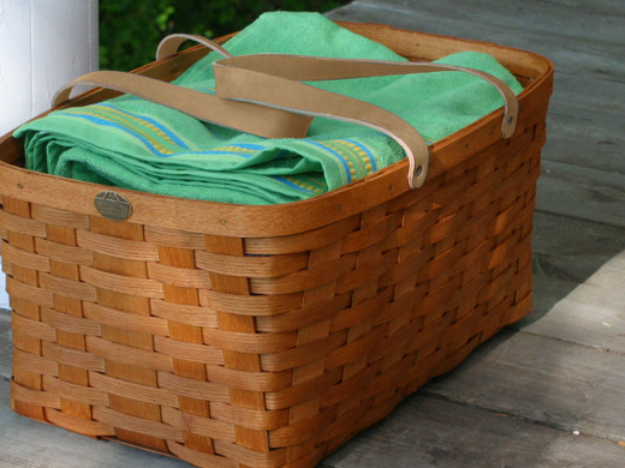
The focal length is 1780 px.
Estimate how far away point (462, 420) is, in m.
1.62
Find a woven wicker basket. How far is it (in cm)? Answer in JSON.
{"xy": [266, 293], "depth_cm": 140.9}
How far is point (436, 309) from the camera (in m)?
1.62
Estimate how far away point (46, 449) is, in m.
1.55
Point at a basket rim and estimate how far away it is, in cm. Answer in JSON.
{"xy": [299, 209], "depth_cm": 139.0}
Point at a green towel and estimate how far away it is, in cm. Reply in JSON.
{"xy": [245, 156], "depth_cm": 147.0}
